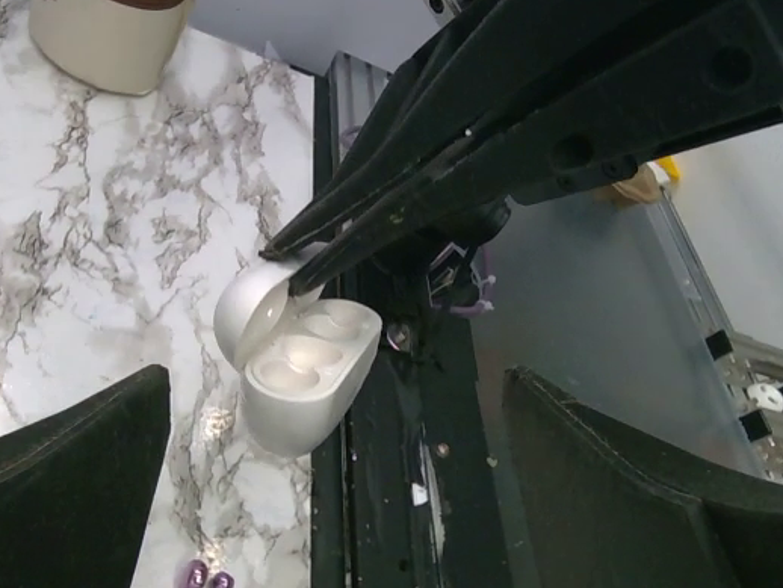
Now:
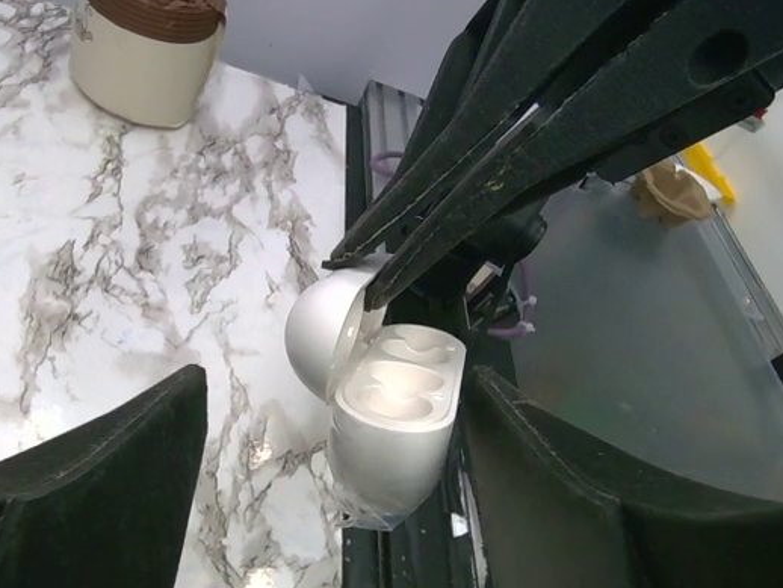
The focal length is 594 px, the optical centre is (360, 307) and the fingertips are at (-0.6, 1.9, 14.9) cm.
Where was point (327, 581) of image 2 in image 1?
[296, 548]
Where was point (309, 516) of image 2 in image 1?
[279, 487]
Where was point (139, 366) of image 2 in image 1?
[111, 342]
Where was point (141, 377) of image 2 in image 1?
[113, 352]
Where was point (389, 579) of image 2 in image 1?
[354, 546]
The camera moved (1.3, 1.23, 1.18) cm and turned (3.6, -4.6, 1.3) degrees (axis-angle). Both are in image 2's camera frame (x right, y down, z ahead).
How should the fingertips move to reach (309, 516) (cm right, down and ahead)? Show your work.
Match in image 1: (279, 487)
Lens distortion: small
Corrected for the turn = (279, 487) rotated by (-3.6, 4.6, -1.3) degrees = (331, 528)
Parallax in x = 331 − 309 = 22 px
Pixels from centre = 331 − 360 = -29 px
Depth = (focal length × move right − pixels from centre × move ahead) / parallax = (594 × 1.3 − (-29) × 1.18) / 22 = (772.2 − (-34.22)) / 22 = 806.42 / 22 = 36.7 cm
Right of the camera = (x − centre x) × depth / focal length = (309 − 360) × 36.7 / 594 = -3.2 cm
Down from the camera = (y − centre y) × depth / focal length = (516 − 307) × 36.7 / 594 = 12.9 cm
Offset = (right, down, depth) − fingertips = (-3.2, 12.9, 36.7) − (-0.6, 1.9, 14.9) = (-2.6, 11.0, 21.8) cm
Between the fingers? no
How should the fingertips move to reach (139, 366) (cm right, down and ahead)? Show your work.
Match in image 1: (111, 342)
Lens distortion: small
Corrected for the turn = (111, 342) rotated by (-3.6, 4.6, -1.3) degrees = (165, 383)
Parallax in x = 165 − 139 = 26 px
Pixels from centre = 165 − 360 = -195 px
Depth = (focal length × move right − pixels from centre × move ahead) / parallax = (594 × 1.3 − (-195) × 1.18) / 26 = (772.2 − (-230.1)) / 26 = 1002.3 / 26 = 38.5 cm
Right of the camera = (x − centre x) × depth / focal length = (139 − 360) × 38.5 / 594 = -14.3 cm
Down from the camera = (y − centre y) × depth / focal length = (366 − 307) × 38.5 / 594 = 3.8 cm
Offset = (right, down, depth) − fingertips = (-14.3, 3.8, 38.5) − (-0.6, 1.9, 14.9) = (-13.7, 1.9, 23.6) cm
Between the fingers? no
